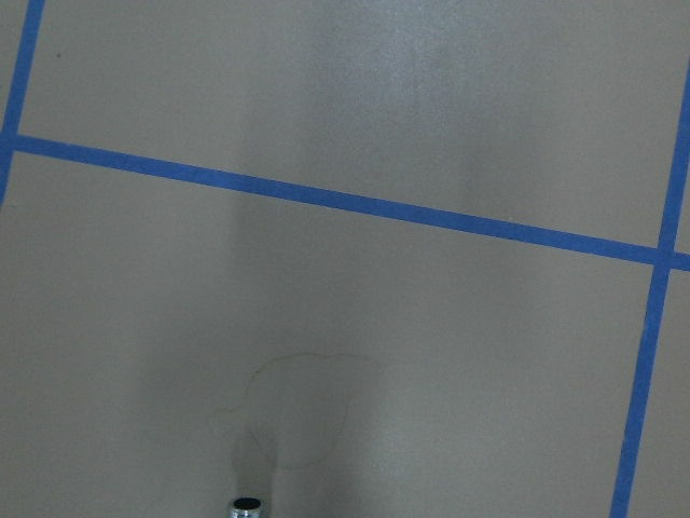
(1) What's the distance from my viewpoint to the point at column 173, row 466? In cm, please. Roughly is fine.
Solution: The depth of the point at column 173, row 466 is 30 centimeters.
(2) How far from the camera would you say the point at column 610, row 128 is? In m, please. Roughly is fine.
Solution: Measured from the camera, the point at column 610, row 128 is 0.30 meters away.
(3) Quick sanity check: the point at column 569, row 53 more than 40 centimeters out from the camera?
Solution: no
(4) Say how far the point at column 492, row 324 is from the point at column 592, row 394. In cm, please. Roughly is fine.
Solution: A straight line from the point at column 492, row 324 to the point at column 592, row 394 would be 7 centimeters long.
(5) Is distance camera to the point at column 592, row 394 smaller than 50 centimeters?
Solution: yes
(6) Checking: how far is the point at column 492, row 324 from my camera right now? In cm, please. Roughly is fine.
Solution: The range from the camera to the point at column 492, row 324 is 30 centimeters.
